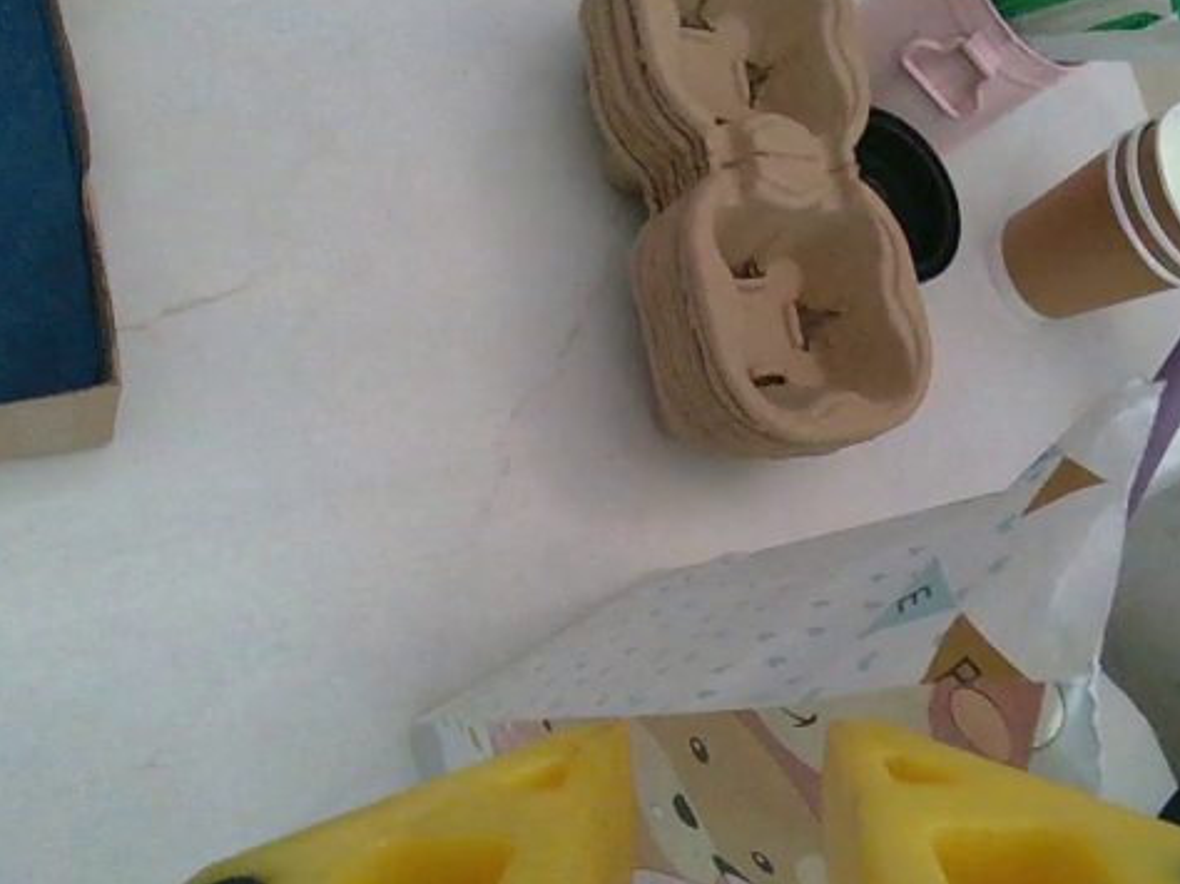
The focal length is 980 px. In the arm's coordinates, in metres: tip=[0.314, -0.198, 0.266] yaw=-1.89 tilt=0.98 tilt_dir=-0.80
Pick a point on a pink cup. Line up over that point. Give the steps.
Pink cup: pixel (949, 65)
Spot straight below the gripper: (252, 790)
Offset right in the image ≈ 0.230 m
Offset up in the image ≈ 0.305 m
Image right, in the arm's axes = (cos(yaw), sin(yaw)) = (cos(-1.89), sin(-1.89)) = (-0.314, -0.949)
Image up, in the arm's axes = (-sin(yaw), cos(yaw)) = (0.949, -0.314)
Move = offset right · image right + offset up · image up = 0.230 · (-0.314, -0.949) + 0.305 · (0.949, -0.314) = (0.217, -0.314) m
New position = tip + move = (0.314, -0.198) + (0.217, -0.314) = (0.531, -0.512) m
Length of the move = √(0.217² + (-0.314)²) = 0.382 m
Lined up to begin with (within 0.02 m)? 0.382 ≥ 0.02, so no
